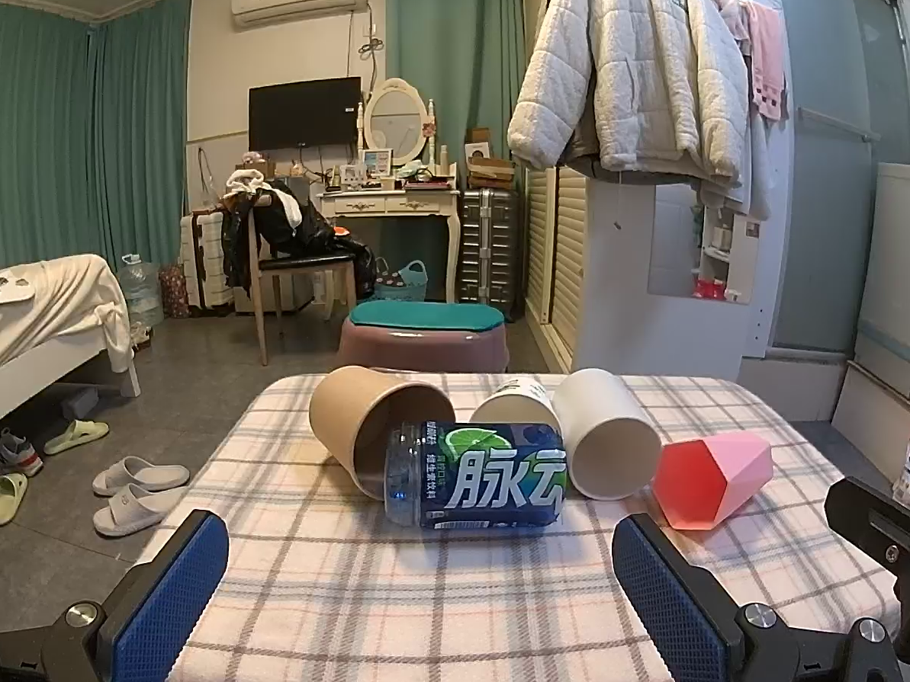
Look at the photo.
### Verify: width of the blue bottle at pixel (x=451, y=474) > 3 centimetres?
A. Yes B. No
A

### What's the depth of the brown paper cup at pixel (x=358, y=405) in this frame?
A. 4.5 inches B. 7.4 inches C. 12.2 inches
C

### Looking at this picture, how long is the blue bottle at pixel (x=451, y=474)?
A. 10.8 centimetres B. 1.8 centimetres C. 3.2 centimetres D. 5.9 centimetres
A

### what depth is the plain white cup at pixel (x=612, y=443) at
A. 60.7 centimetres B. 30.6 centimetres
B

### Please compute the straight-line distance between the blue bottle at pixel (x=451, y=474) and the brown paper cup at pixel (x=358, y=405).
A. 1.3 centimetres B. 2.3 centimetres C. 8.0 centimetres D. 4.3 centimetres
C

